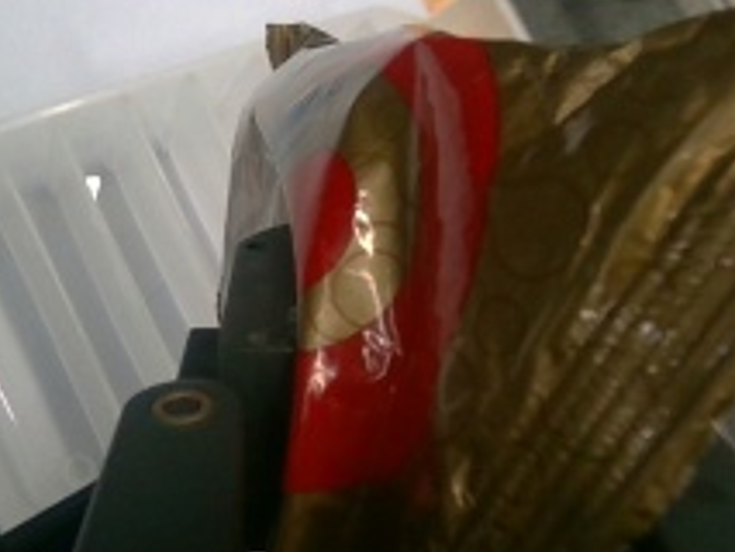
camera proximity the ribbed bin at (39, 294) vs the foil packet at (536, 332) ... The foil packet
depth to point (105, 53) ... 313 mm
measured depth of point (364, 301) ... 73 mm
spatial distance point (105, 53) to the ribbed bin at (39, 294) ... 110 mm
